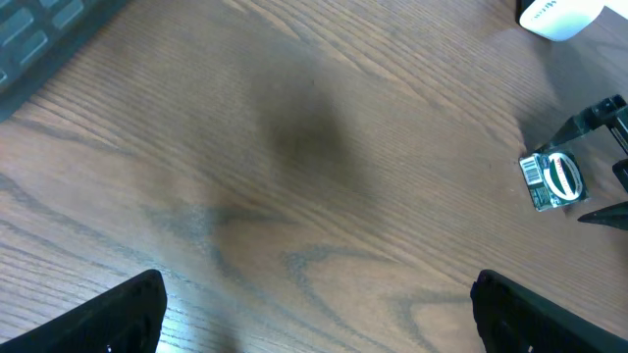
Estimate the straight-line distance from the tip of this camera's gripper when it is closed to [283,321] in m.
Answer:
0.191

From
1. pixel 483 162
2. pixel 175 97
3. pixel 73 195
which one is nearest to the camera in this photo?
pixel 73 195

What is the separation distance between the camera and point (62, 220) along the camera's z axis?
0.772 feet

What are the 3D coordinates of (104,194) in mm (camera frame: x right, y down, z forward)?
(-166, 14, 247)

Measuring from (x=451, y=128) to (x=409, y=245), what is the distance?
0.477 ft

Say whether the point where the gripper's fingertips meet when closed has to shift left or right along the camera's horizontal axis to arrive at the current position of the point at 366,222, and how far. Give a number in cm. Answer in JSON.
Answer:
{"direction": "right", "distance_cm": 4.8}

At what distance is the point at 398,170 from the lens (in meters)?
0.329

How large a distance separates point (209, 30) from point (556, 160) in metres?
0.402

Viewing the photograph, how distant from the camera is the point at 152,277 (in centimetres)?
9.2

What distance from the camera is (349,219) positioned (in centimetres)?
30.1

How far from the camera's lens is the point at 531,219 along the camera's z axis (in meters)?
0.363

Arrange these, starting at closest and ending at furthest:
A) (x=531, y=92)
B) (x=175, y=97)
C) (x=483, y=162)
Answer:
(x=175, y=97) → (x=483, y=162) → (x=531, y=92)

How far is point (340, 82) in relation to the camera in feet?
1.091

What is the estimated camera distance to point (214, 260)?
0.259 metres

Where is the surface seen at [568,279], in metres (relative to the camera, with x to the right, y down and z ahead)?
(0.285, 0.117, 0.357)

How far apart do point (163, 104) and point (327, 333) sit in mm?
244

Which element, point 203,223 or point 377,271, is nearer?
point 203,223

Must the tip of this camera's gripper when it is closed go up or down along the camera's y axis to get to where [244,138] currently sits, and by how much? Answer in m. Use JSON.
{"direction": "up", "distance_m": 0.069}

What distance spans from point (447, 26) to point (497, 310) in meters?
0.405

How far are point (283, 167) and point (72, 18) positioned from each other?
19.6cm

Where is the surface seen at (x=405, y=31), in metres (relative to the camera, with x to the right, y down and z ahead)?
(0.105, -0.172, 0.375)

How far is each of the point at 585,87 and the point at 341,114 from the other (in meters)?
0.381

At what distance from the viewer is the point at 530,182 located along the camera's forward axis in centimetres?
37.1

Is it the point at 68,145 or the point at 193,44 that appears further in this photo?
the point at 193,44

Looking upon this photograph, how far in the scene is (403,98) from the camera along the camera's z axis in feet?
1.153

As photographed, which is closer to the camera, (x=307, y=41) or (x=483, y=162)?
(x=307, y=41)

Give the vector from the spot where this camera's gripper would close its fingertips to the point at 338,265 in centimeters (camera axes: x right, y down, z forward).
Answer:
(2.0, 4.6, 19.2)
